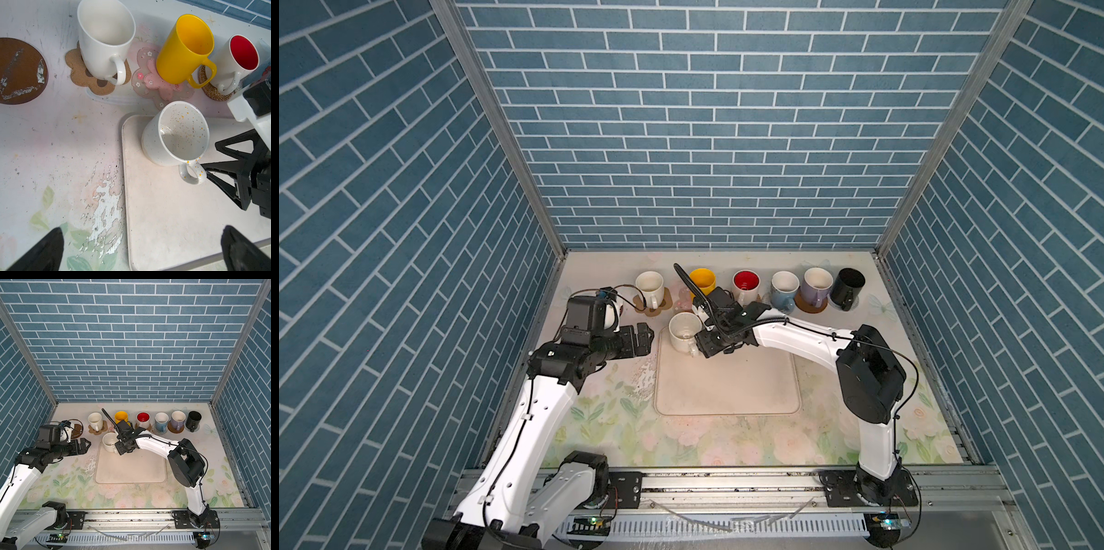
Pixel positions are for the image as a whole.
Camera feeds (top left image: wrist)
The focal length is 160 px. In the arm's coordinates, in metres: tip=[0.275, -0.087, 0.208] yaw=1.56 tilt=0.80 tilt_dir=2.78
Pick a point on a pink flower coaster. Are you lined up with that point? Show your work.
Pink flower coaster: pixel (156, 87)
Going straight down, the gripper lands at: (103, 198)
Gap right in the image ≈ 0.100 m
Gap up in the image ≈ 0.214 m
Image right, in the arm's axes = (cos(yaw), sin(yaw)) = (cos(1.56), sin(1.56)) = (0.011, 1.000)
Image up, in the arm's axes = (-sin(yaw), cos(yaw)) = (-1.000, 0.011)
Move = gap right × image right + gap up × image up = 0.100 × (0.011, 1.000) + 0.214 × (-1.000, 0.011) = (-0.213, 0.102) m
Goal = tip + move = (0.275, -0.087) + (-0.213, 0.102) = (0.062, 0.015) m
Distance to move = √((-0.213)² + 0.102²) = 0.236 m
Lined up (within 0.02 m)? 0.236 ≥ 0.02, so no
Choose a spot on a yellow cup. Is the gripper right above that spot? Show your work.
Yellow cup: pixel (185, 47)
Going straight down, the gripper lands at: (103, 198)
Gap right in the image ≈ 0.111 m
Gap up in the image ≈ 0.234 m
Image right, in the arm's axes = (cos(yaw), sin(yaw)) = (cos(1.56), sin(1.56)) = (0.011, 1.000)
Image up, in the arm's axes = (-sin(yaw), cos(yaw)) = (-1.000, 0.011)
Move = gap right × image right + gap up × image up = 0.111 × (0.011, 1.000) + 0.234 × (-1.000, 0.011) = (-0.233, 0.114) m
Goal = tip + move = (0.275, -0.087) + (-0.233, 0.114) = (0.042, 0.027) m
Distance to move = √((-0.233)² + 0.114²) = 0.259 m
Lined up (within 0.02 m)? 0.259 ≥ 0.02, so no
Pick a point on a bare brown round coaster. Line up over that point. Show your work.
Bare brown round coaster: pixel (7, 71)
Going straight down, the gripper lands at: (103, 198)
Gap right in the image ≈ -0.167 m
Gap up in the image ≈ 0.187 m
Image right, in the arm's axes = (cos(yaw), sin(yaw)) = (cos(1.56), sin(1.56)) = (0.011, 1.000)
Image up, in the arm's axes = (-sin(yaw), cos(yaw)) = (-1.000, 0.011)
Move = gap right × image right + gap up × image up = -0.167 × (0.011, 1.000) + 0.187 × (-1.000, 0.011) = (-0.189, -0.165) m
Goal = tip + move = (0.275, -0.087) + (-0.189, -0.165) = (0.086, -0.252) m
Distance to move = √((-0.189)² + (-0.165)²) = 0.251 m
Lined up before moving (within 0.02 m)? 0.251 ≥ 0.02, so no
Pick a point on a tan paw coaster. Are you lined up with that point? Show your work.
Tan paw coaster: pixel (96, 83)
Going straight down, the gripper lands at: (103, 198)
Gap right in the image ≈ -0.027 m
Gap up in the image ≈ 0.196 m
Image right, in the arm's axes = (cos(yaw), sin(yaw)) = (cos(1.56), sin(1.56)) = (0.011, 1.000)
Image up, in the arm's axes = (-sin(yaw), cos(yaw)) = (-1.000, 0.011)
Move = gap right × image right + gap up × image up = -0.027 × (0.011, 1.000) + 0.196 × (-1.000, 0.011) = (-0.196, -0.025) m
Goal = tip + move = (0.275, -0.087) + (-0.196, -0.025) = (0.079, -0.112) m
Distance to move = √((-0.196)² + (-0.025)²) = 0.198 m
Lined up (within 0.02 m)? 0.198 ≥ 0.02, so no
